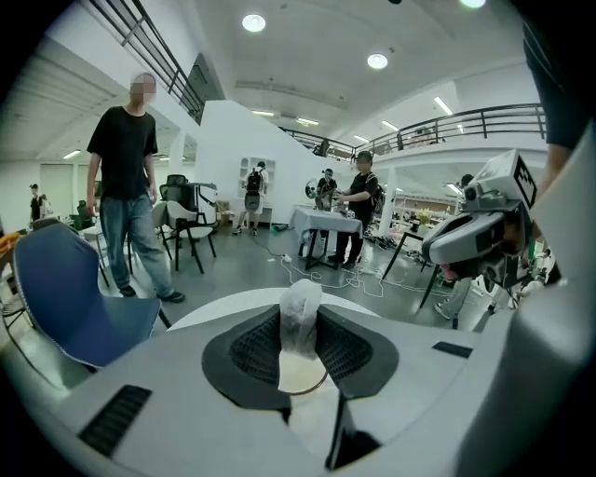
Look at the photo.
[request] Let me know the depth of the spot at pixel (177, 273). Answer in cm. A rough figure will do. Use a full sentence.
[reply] Seen from the camera, the spot at pixel (177, 273) lies at a depth of 155 centimeters.
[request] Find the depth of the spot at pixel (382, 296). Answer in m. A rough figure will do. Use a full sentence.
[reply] The range from the camera to the spot at pixel (382, 296) is 1.72 meters.
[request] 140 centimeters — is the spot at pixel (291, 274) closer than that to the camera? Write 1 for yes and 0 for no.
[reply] 0
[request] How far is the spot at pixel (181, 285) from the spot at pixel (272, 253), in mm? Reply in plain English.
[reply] Straight-line distance, the spot at pixel (181, 285) to the spot at pixel (272, 253): 1669 millimeters.
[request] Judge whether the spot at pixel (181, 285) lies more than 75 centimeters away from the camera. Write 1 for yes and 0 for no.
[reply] 1
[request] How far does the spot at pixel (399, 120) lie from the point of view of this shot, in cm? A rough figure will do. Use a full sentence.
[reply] In camera coordinates, the spot at pixel (399, 120) has a depth of 613 centimeters.
